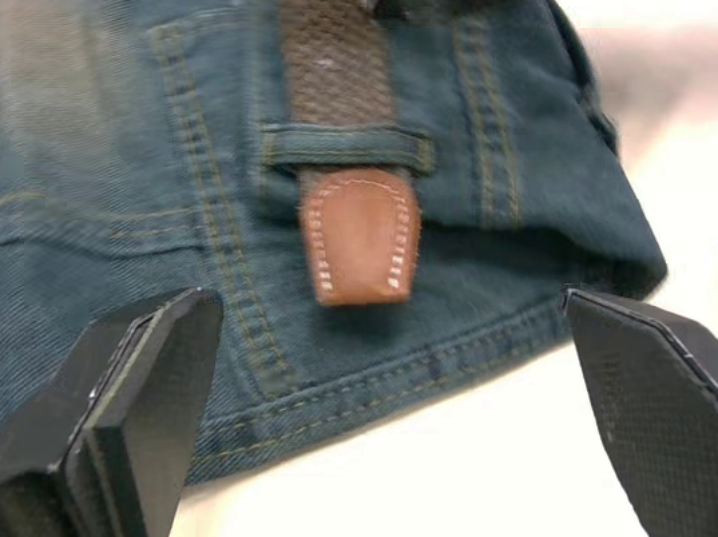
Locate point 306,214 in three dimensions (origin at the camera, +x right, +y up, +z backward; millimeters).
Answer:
(-15, 16, -154)

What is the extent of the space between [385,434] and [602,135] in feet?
0.432

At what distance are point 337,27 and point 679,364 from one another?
144 mm

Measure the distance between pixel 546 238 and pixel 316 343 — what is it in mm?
84

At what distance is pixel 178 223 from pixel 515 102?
11.7cm

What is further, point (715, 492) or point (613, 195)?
point (613, 195)

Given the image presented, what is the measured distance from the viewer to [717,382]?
6.3 centimetres

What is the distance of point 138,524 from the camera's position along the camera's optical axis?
0.212 feet

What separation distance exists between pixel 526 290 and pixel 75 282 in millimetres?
140

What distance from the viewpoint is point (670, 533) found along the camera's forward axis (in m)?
0.070

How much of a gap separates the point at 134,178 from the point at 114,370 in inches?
4.71

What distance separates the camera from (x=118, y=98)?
17.5cm

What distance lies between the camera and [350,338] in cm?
16.3

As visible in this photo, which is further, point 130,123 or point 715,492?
point 130,123

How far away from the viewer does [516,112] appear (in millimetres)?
175

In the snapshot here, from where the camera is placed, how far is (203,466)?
0.473 ft

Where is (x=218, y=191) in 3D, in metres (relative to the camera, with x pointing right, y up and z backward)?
(-0.045, 0.025, -0.172)

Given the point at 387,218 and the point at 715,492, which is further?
the point at 387,218

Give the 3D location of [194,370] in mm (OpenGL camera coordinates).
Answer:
(-27, -17, -85)

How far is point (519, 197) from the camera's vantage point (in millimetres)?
167

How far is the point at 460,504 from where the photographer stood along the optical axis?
16.1 centimetres
